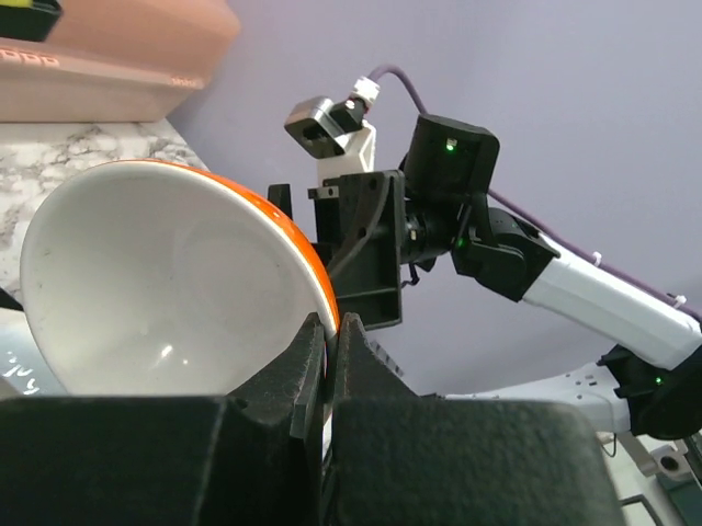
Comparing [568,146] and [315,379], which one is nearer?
[315,379]

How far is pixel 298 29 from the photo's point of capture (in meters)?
0.679

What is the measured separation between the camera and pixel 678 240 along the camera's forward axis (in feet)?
2.162

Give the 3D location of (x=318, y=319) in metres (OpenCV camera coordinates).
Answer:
(-0.011, 0.016, 0.136)

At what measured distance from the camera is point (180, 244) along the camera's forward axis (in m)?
0.157

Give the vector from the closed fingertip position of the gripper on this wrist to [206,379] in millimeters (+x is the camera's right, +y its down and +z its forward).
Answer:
(-54, 27, 27)

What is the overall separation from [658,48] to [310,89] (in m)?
0.504

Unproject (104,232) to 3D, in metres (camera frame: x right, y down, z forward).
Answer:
(-0.086, -0.012, 0.146)

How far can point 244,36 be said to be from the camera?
0.699 metres

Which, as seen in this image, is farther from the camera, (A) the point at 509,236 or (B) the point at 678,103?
(B) the point at 678,103

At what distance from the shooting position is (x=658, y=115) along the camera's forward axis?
1.995 ft

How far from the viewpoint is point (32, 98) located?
0.440 metres

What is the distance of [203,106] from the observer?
75.2cm

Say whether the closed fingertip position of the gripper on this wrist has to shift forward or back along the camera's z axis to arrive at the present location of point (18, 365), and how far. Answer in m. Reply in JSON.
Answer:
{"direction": "forward", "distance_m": 0.061}

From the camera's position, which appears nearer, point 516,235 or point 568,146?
point 516,235

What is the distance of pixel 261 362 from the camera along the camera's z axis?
171 millimetres

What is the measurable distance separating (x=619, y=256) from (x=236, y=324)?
2.294 ft

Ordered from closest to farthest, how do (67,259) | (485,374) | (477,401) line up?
(477,401) < (67,259) < (485,374)

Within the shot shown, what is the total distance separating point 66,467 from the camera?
0.100 feet

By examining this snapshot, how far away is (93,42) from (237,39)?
319mm

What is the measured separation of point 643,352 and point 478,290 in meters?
0.367

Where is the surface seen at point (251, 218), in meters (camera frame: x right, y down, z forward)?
(-0.030, -0.014, 0.124)

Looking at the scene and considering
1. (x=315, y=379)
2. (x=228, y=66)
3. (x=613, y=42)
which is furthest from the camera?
(x=228, y=66)

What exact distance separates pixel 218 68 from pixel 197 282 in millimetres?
676

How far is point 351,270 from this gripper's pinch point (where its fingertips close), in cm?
12.5

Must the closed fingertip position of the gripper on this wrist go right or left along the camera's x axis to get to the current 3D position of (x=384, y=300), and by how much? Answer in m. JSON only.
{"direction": "right", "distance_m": 0.026}

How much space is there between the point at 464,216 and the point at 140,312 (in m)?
0.271
